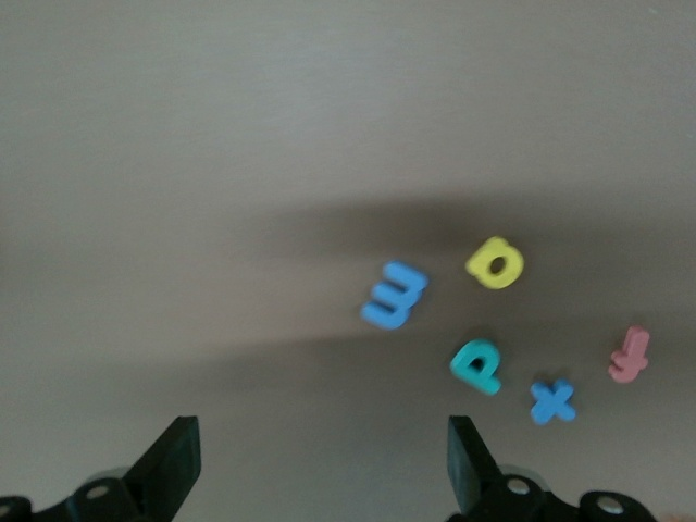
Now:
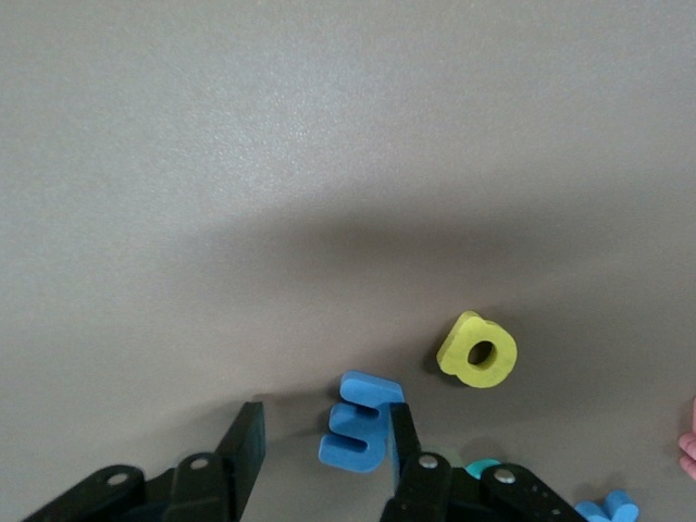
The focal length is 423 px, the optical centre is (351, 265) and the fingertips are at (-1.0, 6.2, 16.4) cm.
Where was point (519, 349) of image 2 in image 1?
[524, 266]
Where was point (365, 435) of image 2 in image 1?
[395, 304]
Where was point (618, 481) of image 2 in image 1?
[565, 373]
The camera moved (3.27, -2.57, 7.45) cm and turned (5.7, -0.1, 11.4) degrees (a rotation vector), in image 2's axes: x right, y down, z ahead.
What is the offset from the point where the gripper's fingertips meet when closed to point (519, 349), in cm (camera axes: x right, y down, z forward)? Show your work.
Same point in image 1: (524, 266)
Lens distortion: small
With the camera's turn undone = (524, 266) rotated by (-5.7, 0.1, -11.4) degrees = (526, 274)
Parallax in y = 274 − 349 = -75 px
Pixels from centre = 274 − 265 = 9 px
Depth = (focal length × move down − pixels from centre × move ahead) / parallax = (423 × (-2.57) − 9 × 7.45) / (-75) = (-1087.11 − 67.05) / (-75) = -1154.16 / (-75) = 15.4 cm
Right of the camera = (x − centre x) × depth / focal length = (519 − 351) × 15.4 / 423 = 6.1 cm
Down from the camera = (y − centre y) × depth / focal length = (349 − 265) × 15.4 / 423 = 3.1 cm
Offset = (right, down, depth) − fingertips = (6.1, 3.1, 15.4) − (-1.0, 6.2, 16.4) = (7.1, -3.1, -1.0) cm
If I closed now, would that point be between the fingertips? no
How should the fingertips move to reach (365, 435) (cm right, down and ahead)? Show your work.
Same point in image 1: (395, 304)
Lens distortion: small
With the camera's turn undone = (395, 304) rotated by (-5.7, 0.1, -11.4) degrees = (407, 337)
Parallax in y = 337 − 435 = -98 px
Pixels from centre = 337 − 265 = 72 px
Depth = (focal length × move down − pixels from centre × move ahead) / parallax = (423 × (-2.57) − 72 × 7.45) / (-98) = (-1087.11 − 536.4) / (-98) = -1623.51 / (-98) = 16.6 cm
Right of the camera = (x − centre x) × depth / focal length = (365 − 351) × 16.6 / 423 = 0.5 cm
Down from the camera = (y − centre y) × depth / focal length = (435 − 265) × 16.6 / 423 = 6.7 cm
Offset = (right, down, depth) − fingertips = (0.5, 6.7, 16.6) − (-1.0, 6.2, 16.4) = (1.5, 0.5, 0.2) cm
If I closed now, would that point be between the fingertips? yes
